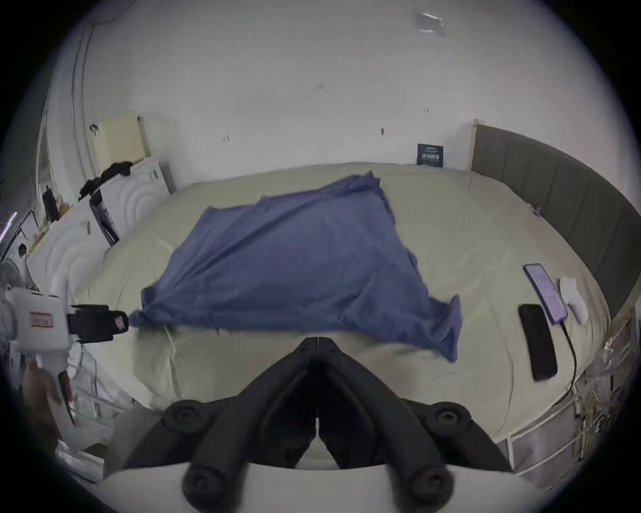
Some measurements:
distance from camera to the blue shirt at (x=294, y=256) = 36 cm
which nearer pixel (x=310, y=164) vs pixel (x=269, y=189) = pixel (x=269, y=189)
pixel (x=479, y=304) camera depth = 24 cm
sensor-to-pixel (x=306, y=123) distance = 91 cm
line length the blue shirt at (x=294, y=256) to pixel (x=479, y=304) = 35 cm
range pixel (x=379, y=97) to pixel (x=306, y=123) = 44 cm
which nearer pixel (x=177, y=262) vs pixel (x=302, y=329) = pixel (x=302, y=329)
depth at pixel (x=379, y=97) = 77 cm
